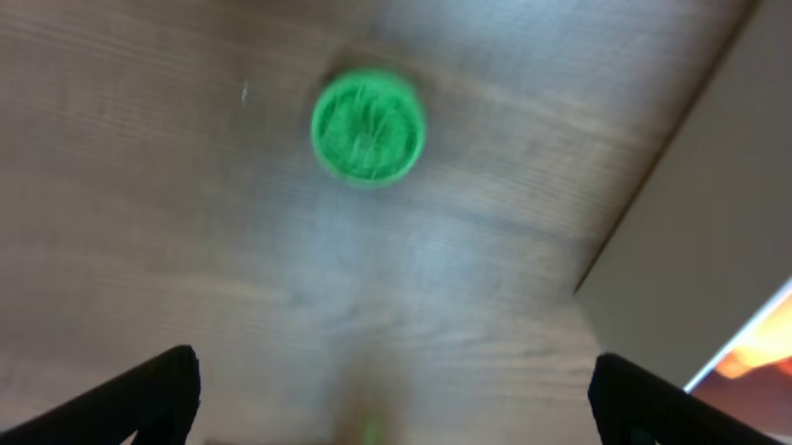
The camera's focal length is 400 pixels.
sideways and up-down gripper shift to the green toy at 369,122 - left by 1 cm and up by 3 cm
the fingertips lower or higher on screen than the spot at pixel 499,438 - higher
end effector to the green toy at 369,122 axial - 11 cm
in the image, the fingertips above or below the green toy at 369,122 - below
